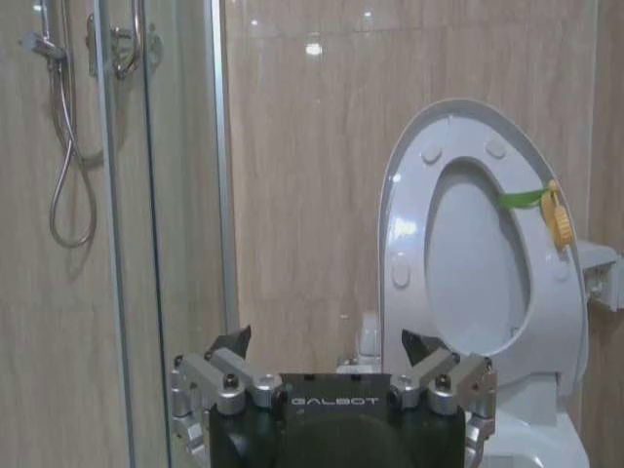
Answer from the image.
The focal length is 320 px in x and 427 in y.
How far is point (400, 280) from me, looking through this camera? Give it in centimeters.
61.0 centimeters.

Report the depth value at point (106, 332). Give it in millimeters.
978 millimeters.

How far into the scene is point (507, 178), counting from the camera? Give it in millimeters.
629 millimeters.

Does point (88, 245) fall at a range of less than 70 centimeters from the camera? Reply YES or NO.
NO.

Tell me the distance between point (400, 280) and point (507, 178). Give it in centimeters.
26.9 centimeters.

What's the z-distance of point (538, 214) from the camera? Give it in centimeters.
60.6 centimeters.

